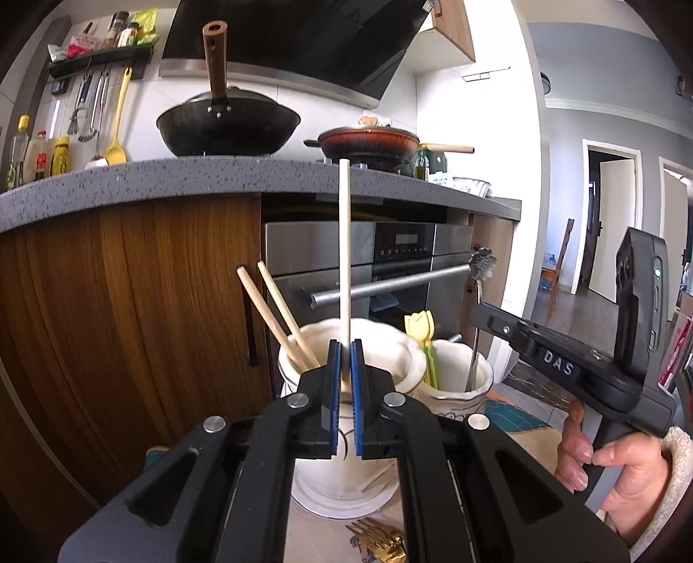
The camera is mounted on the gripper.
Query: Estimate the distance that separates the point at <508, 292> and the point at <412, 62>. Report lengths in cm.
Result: 125.3
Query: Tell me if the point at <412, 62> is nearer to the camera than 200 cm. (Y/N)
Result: Y
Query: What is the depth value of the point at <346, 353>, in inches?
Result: 4.8
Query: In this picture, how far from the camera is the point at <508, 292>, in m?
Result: 1.014
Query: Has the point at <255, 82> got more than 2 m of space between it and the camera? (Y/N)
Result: N
